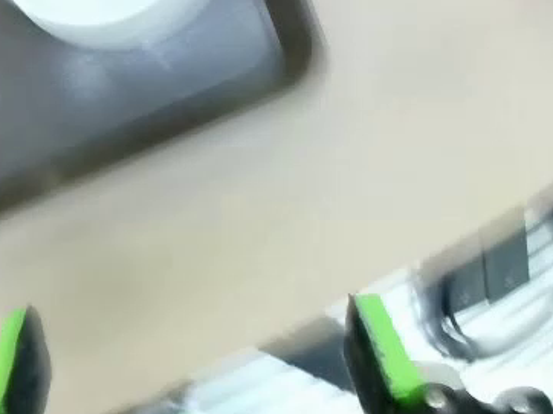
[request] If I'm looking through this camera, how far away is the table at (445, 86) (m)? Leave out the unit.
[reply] 0.365
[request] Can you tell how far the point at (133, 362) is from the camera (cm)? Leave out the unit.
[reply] 35.3
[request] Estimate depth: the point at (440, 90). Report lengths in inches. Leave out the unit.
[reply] 14.3
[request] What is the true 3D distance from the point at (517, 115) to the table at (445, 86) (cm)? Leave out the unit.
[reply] 6.9
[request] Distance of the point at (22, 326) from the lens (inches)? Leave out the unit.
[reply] 4.7
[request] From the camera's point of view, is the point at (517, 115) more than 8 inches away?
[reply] Yes
